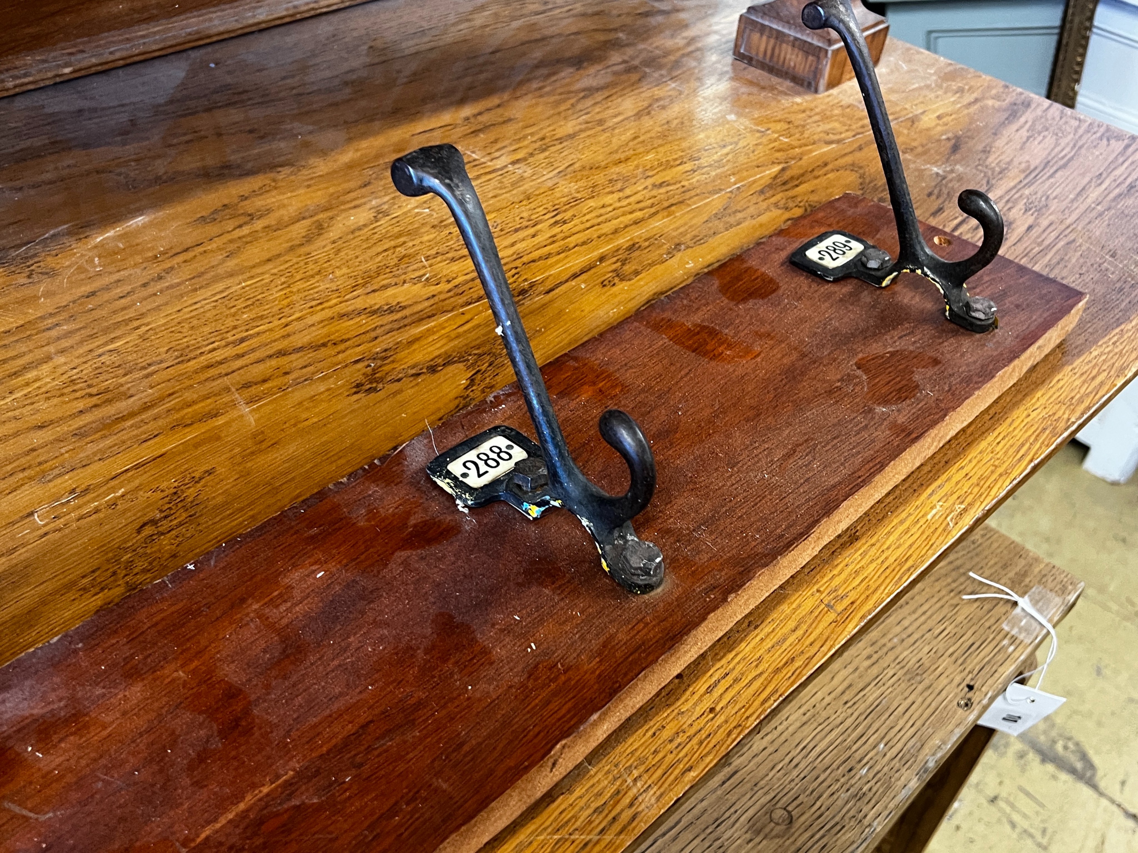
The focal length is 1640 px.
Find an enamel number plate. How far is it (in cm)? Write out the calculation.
Position in the image: (487, 462)
Edges: (454, 474), (520, 448)
Span in the image = √((520 - 454)² + (474 - 448)²) = 71 px
Physical span ≈ 2.5 cm
Depth = focal length · physical span / span in the image = 1640 · 2.5 / 71 = 57.7 cm
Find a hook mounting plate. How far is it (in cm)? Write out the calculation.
Position in the image: (495, 471)
Edges: (430, 461), (548, 481)
Span in the image = √((548 - 430)² + (481 - 461)²) = 120 px
Physical span ≈ 4.2 cm
Depth = focal length · physical span / span in the image = 1640 · 4.2 / 120 = 57.4 cm
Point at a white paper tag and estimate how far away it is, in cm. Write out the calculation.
Position in the image: (1018, 709)
Edges: (978, 722), (1061, 696)
Span in the image = √((1061 - 978)² + (722 - 696)²) = 87 px
Physical span ≈ 4.7 cm
Depth = focal length · physical span / span in the image = 1640 · 4.7 / 87 = 88.6 cm
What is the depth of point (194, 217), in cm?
69.5
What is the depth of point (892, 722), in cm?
82.0
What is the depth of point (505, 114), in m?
0.788
